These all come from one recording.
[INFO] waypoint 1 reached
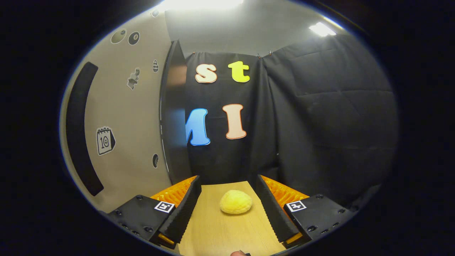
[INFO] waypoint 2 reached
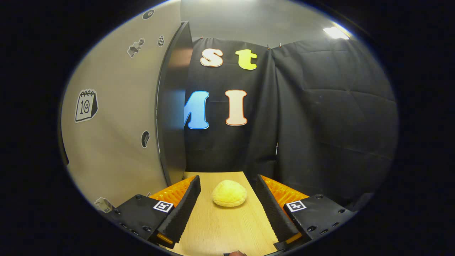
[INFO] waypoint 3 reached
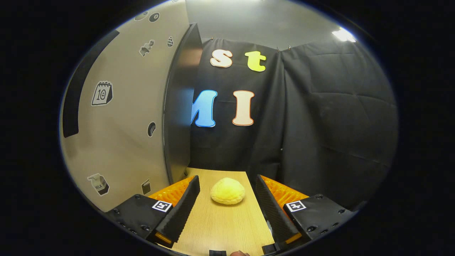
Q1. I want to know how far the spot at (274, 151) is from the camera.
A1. roughly 82.6 cm

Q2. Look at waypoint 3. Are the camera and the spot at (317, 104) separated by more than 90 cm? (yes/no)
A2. no

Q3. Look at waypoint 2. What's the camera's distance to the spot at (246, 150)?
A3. roughly 86.3 cm

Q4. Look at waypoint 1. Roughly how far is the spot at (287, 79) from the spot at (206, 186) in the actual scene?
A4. roughly 114.8 cm

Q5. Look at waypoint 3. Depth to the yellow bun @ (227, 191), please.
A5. roughly 42.2 cm

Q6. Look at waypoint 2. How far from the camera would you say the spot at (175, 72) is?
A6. roughly 35.5 cm

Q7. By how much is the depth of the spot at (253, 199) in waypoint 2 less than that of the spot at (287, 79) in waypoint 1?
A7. 31.0 cm

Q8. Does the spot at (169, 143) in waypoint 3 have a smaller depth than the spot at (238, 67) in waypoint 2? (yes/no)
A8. yes

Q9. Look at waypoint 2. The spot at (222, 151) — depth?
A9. roughly 83.2 cm

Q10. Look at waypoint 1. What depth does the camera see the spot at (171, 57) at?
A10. roughly 31.3 cm

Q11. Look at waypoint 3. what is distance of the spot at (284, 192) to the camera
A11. roughly 9.0 cm

